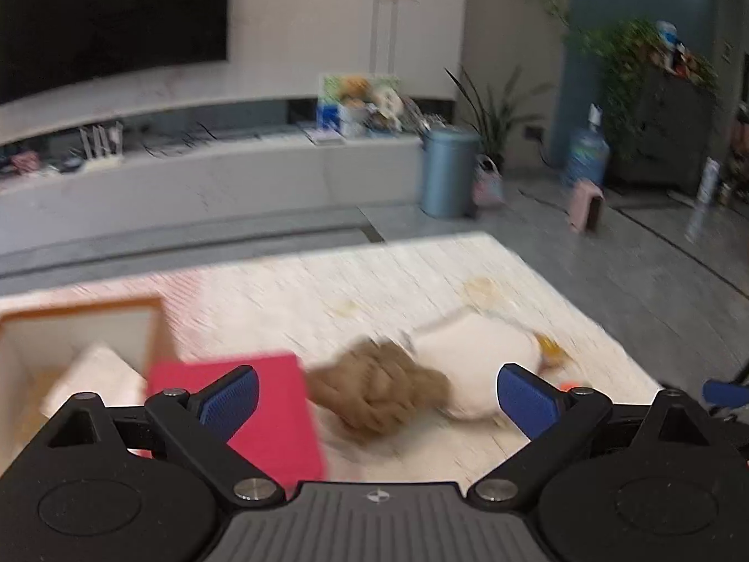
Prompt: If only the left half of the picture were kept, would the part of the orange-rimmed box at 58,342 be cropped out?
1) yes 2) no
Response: 2) no

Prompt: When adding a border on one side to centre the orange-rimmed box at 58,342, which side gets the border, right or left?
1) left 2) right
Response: 1) left

